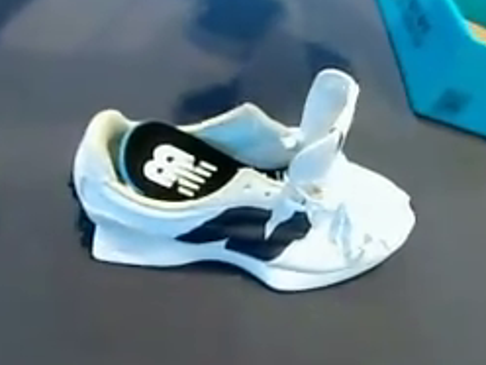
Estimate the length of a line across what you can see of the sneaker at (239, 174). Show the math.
True size ≈ 14.0 cm
Endpoints: (227, 111), (259, 281)
Apparent size = √((259 − 227)² + (281 − 111)²) = 173 px
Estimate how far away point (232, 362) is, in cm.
31.9
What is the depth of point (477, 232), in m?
0.420
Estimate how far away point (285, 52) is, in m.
0.492
